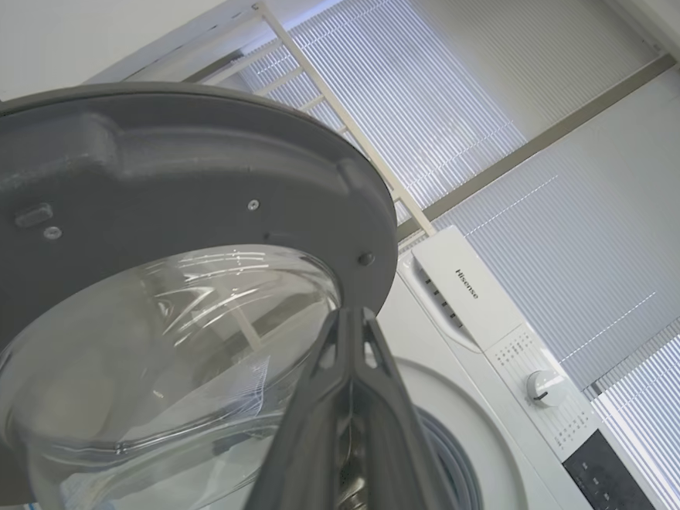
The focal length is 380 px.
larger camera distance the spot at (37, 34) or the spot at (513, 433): the spot at (37, 34)
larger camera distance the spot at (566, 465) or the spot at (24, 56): the spot at (24, 56)
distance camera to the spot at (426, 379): 50.4 centimeters
